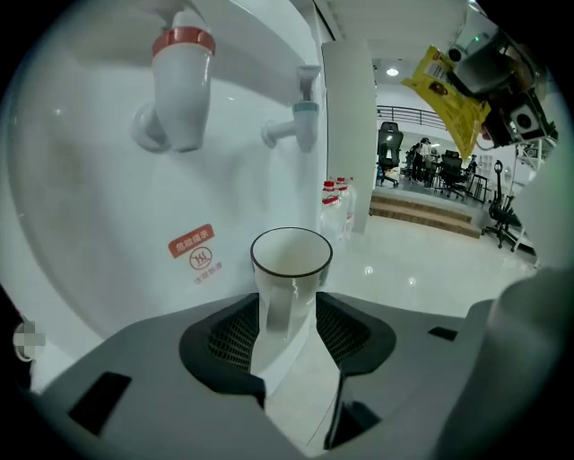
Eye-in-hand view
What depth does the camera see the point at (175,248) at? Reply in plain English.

By my estimate, the point at (175,248) is 79 millimeters from the camera.

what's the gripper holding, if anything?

it's holding a white cup with a dark rim.

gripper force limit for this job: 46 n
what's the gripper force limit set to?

46 n

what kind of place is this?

a bright indoor office or lab space

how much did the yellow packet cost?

can't tell from the photo

